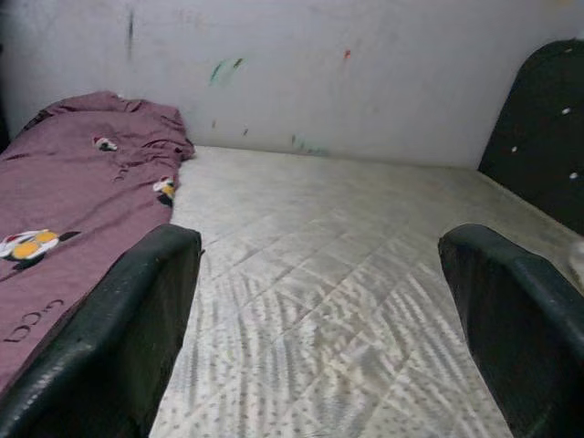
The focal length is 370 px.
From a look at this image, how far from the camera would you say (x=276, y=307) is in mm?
669

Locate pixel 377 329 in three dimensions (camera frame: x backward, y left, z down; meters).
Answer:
(-0.658, -0.150, 0.202)

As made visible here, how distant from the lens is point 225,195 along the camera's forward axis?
1.016m

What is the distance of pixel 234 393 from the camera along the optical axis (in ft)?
1.667

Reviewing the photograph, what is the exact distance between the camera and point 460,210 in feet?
3.918

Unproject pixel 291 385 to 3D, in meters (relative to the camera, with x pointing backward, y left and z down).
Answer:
(-0.533, 0.001, 0.244)

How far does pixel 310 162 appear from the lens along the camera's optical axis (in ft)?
4.421

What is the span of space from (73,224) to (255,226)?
384mm

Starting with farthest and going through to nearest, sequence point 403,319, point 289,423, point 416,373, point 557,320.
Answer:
point 403,319, point 416,373, point 289,423, point 557,320

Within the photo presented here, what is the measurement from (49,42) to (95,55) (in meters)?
0.123

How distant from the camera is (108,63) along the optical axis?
1169 mm

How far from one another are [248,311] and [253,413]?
18.7 cm

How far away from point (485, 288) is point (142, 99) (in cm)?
133.6

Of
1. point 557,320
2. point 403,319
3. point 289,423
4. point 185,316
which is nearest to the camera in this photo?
point 557,320

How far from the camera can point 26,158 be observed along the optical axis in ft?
3.021

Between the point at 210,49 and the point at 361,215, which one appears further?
the point at 210,49

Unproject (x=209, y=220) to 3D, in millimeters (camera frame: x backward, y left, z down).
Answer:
(-890, 199, 11)

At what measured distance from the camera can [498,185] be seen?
145.4cm

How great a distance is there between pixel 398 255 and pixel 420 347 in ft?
0.924

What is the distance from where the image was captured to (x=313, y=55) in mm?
1268

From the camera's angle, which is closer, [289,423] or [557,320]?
[557,320]

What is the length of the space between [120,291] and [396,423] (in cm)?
54.4

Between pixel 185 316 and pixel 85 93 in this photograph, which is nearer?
pixel 185 316
